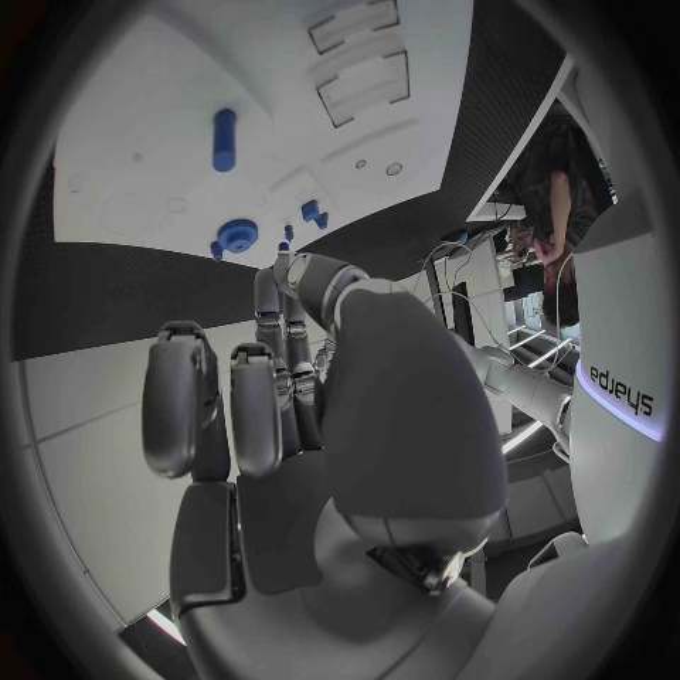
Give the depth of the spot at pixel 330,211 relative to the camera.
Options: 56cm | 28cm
28cm
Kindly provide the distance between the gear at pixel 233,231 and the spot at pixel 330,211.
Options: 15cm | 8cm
15cm
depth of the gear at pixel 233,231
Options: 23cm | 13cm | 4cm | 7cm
23cm
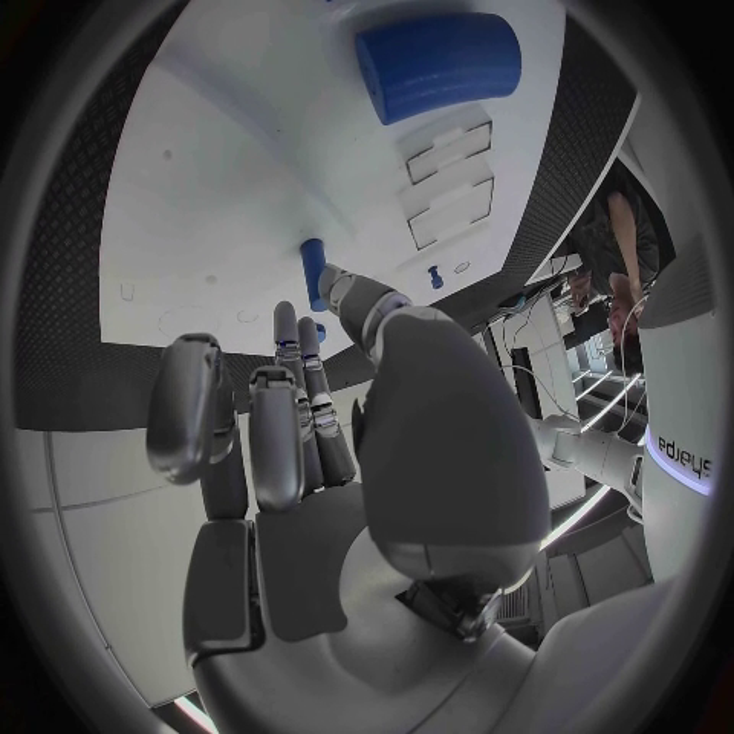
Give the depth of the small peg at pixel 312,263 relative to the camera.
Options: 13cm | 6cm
13cm
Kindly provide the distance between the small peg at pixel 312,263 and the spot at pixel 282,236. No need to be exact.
3cm
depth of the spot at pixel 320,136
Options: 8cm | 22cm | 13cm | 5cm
8cm
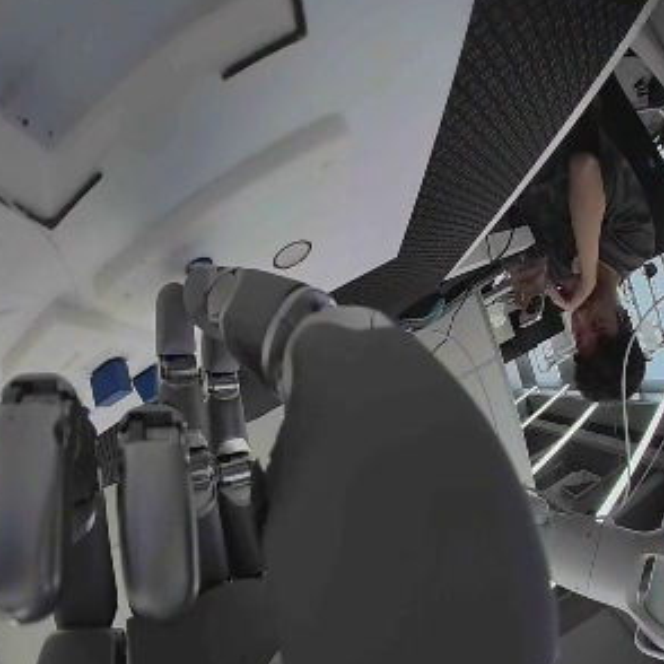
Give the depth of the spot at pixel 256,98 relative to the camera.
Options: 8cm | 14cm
8cm
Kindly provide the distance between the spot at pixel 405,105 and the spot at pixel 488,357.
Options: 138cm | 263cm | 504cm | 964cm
138cm
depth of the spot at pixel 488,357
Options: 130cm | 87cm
130cm
